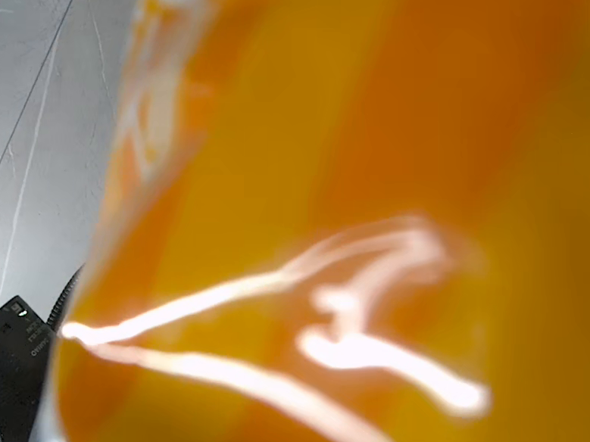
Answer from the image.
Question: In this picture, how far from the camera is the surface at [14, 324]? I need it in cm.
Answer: Approximately 24.5 cm.

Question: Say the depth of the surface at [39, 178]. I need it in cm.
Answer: Approximately 53.2 cm.

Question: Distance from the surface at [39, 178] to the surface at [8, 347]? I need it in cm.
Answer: Approximately 34.4 cm.

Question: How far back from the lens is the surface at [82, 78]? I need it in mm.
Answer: Approximately 520 mm.

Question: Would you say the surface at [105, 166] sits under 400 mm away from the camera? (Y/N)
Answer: N.

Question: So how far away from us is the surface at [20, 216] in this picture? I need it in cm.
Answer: Approximately 53.7 cm.

